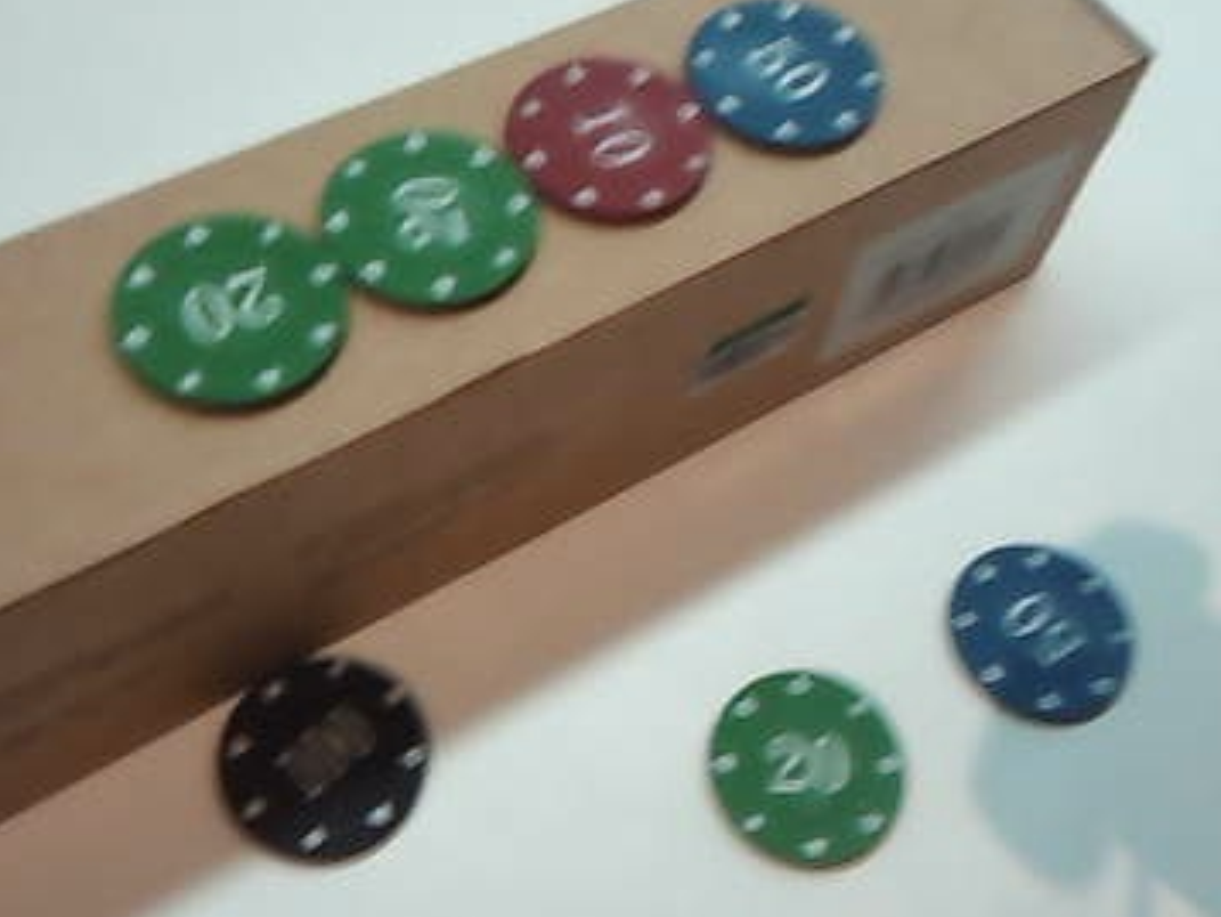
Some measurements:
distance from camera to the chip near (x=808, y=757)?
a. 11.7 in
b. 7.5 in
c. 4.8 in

a

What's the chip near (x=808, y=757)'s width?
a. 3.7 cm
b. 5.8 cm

a

